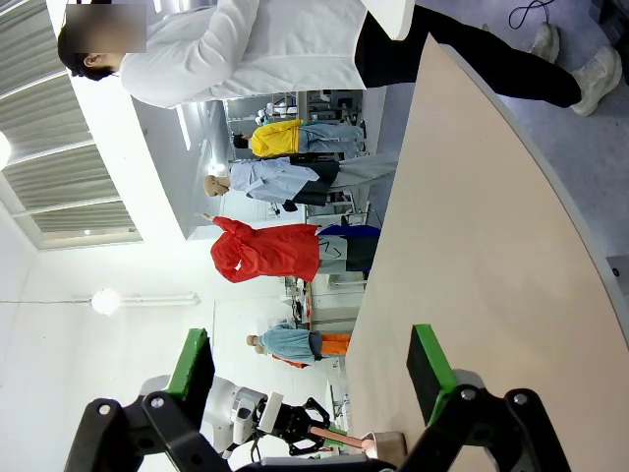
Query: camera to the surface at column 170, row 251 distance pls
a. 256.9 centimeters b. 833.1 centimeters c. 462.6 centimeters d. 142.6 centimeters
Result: c
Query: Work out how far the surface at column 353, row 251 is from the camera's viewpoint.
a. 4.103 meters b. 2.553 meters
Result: b
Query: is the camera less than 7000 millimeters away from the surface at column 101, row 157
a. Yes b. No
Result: a
